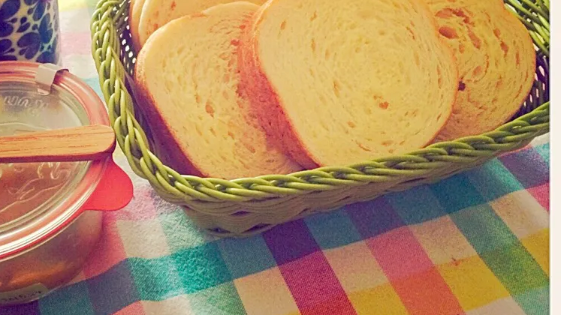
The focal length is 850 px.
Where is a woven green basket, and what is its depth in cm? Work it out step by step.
Position in the image: (316, 183)
Edges: (125, 153), (545, 85)
Span in pixels = √((545 - 125)² + (153 - 85)²) = 425 px
True span ≈ 18.9 cm
Depth = focal length · true span / span in pixels = 850 · 18.9 / 425 = 37.8 cm
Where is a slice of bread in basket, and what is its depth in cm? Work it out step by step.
Position in the image: (349, 69)
Edges: (242, 51), (456, 87)
Span in pixels = √((456 - 242)² + (87 - 51)²) = 217 px
True span ≈ 10.4 cm
Depth = focal length · true span / span in pixels = 850 · 10.4 / 217 = 40.7 cm
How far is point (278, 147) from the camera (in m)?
0.406
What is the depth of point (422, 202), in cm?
41.9
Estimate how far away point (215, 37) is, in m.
0.414
